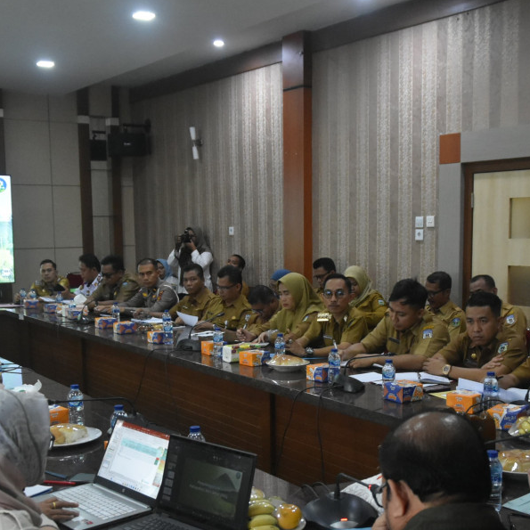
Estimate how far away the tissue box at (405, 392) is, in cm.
301.8
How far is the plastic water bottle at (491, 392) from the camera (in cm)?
295.5
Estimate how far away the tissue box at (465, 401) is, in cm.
278.1
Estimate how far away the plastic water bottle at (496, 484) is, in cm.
200.4
